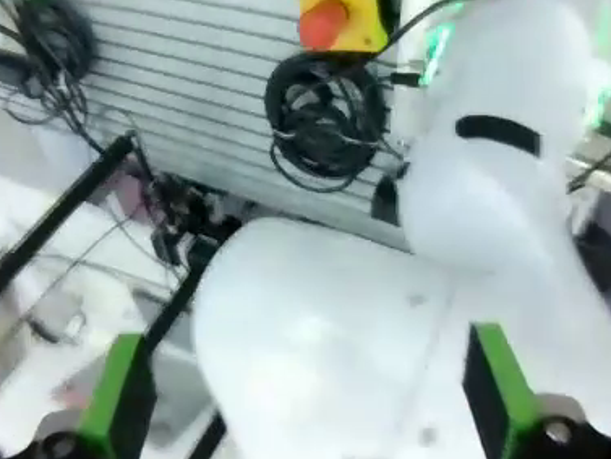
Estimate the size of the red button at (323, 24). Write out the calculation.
Physical span: about 4.4 cm
Endpoints: (323, 0), (323, 49)
Span in the image = 49 - 0 = 49 px
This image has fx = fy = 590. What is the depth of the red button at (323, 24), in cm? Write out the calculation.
Depth = focal length * physical span / span in the image = 590 * 4.4 / 49 = 53.0 cm
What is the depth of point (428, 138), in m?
0.395
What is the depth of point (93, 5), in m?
0.751
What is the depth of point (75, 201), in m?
0.622
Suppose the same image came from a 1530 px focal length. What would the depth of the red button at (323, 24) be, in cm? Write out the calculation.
Depth = focal length * physical span / span in the image = 1530 * 4.4 / 49 = 137.4 cm
